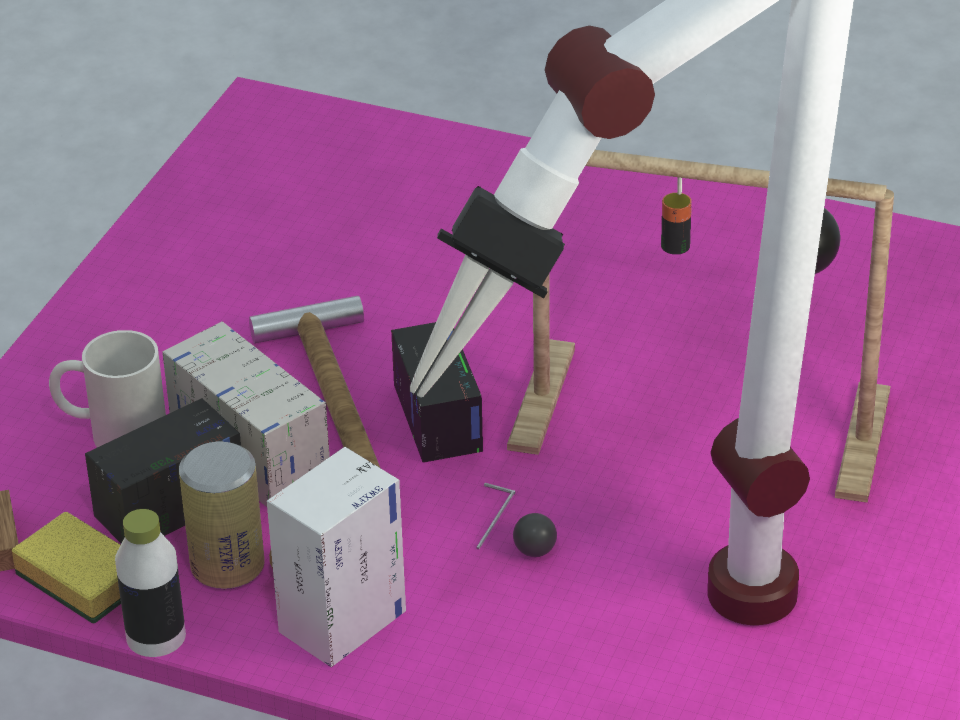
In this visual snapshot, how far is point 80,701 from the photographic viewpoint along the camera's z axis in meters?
3.50

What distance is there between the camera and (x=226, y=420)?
2.48 meters

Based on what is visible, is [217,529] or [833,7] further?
[217,529]

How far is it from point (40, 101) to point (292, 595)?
7.928 feet

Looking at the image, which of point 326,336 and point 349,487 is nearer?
point 349,487

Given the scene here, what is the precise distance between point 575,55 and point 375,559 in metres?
0.52

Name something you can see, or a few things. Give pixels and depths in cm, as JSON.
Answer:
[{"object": "can", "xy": [222, 515], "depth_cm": 235.4}, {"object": "box", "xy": [151, 466], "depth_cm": 242.7}]

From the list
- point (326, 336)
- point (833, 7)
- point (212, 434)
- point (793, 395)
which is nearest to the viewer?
point (833, 7)

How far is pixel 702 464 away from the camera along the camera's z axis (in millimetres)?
2531

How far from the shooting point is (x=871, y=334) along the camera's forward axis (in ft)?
8.05

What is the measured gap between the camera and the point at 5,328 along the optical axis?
161.54 inches

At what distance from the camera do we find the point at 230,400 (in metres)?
2.47

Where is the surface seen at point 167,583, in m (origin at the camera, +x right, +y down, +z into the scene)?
(-0.263, 0.188, 2.307)

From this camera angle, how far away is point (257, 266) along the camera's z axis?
9.127 ft

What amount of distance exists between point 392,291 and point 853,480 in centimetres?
52.8

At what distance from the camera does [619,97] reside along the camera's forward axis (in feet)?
6.58

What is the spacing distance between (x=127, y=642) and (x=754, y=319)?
61.5 centimetres

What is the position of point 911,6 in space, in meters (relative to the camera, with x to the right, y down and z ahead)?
(0.751, -0.615, 4.759)
